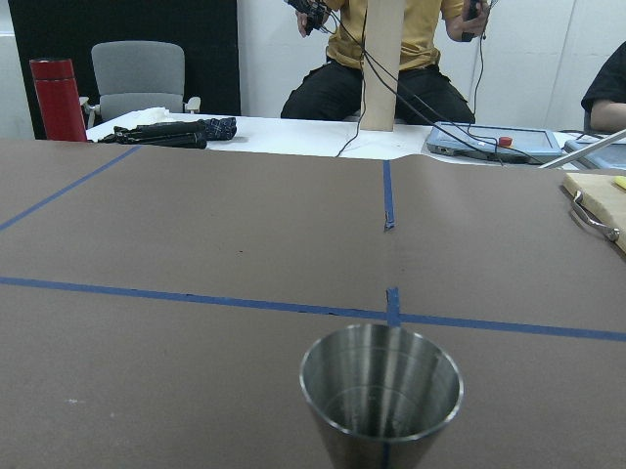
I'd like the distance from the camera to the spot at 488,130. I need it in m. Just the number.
1.17
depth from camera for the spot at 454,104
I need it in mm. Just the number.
1429
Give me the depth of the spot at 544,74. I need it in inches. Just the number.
92
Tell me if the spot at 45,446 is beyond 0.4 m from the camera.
no
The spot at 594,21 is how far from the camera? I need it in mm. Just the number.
2208
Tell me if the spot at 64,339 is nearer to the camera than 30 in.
yes
